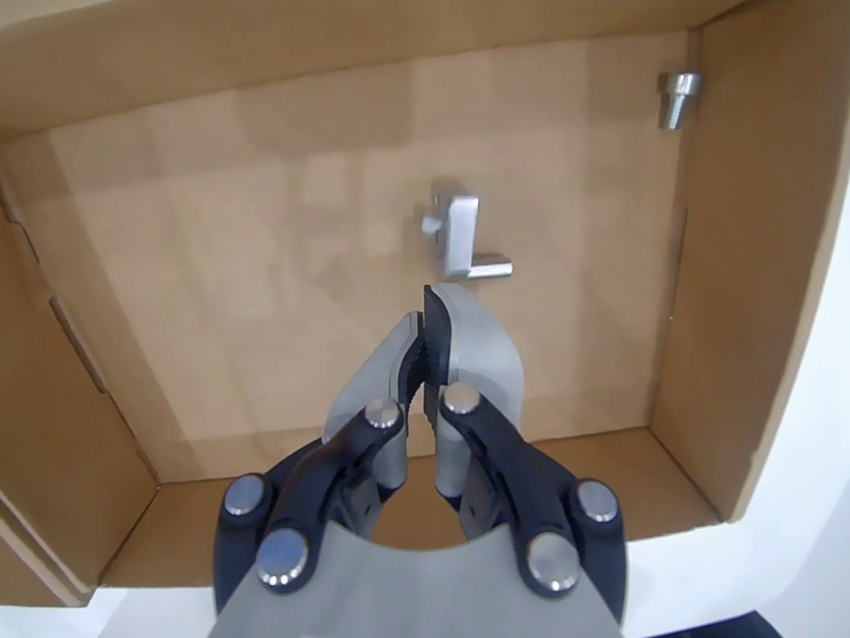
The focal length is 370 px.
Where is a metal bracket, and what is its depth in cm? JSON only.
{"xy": [457, 207], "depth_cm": 13.4}
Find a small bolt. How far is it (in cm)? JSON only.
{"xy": [681, 86], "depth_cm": 14.1}
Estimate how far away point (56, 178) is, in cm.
14.4
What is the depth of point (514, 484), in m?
0.07
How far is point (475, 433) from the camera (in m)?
0.08
